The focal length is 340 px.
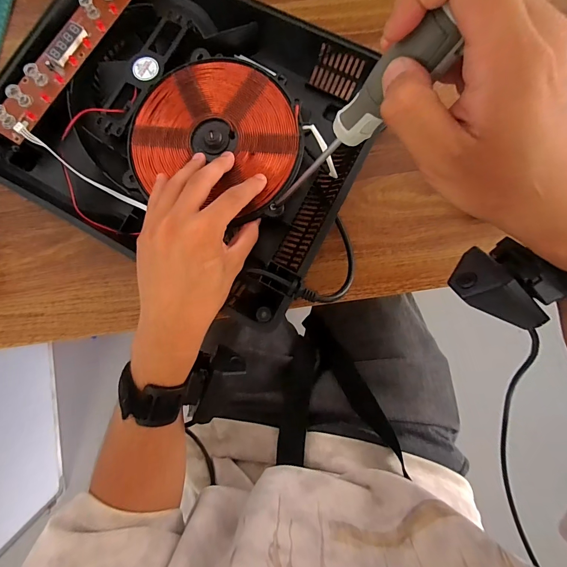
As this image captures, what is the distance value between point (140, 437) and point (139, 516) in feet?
0.23

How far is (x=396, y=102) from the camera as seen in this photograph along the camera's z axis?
137 millimetres

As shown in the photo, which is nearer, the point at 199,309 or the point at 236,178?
the point at 199,309

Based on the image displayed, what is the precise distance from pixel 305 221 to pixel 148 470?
0.25m

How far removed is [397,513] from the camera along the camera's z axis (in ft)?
1.07

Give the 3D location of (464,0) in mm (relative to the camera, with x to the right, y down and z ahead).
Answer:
(64, -102, 115)

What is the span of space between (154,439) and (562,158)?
31.2 cm

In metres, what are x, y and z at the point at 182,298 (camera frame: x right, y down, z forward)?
(-0.074, 0.009, 0.238)

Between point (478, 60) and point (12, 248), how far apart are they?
1.340 ft

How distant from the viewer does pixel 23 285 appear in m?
0.32

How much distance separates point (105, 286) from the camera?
0.33 m

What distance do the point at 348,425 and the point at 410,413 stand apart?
88 mm

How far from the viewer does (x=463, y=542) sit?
0.896 feet

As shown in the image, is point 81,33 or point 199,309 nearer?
point 199,309

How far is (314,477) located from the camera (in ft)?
1.17

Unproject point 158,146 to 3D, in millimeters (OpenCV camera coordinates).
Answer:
(-116, -128, 290)

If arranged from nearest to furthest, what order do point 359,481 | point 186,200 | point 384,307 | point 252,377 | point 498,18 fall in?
point 498,18 < point 186,200 < point 359,481 < point 252,377 < point 384,307

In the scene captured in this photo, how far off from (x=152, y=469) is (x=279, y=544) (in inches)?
4.43

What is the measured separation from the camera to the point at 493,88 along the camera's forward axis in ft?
0.41

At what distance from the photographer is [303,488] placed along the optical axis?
34.5 centimetres

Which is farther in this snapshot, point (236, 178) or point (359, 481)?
point (359, 481)

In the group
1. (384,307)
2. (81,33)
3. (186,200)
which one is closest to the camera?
(186,200)

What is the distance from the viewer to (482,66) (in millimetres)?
123
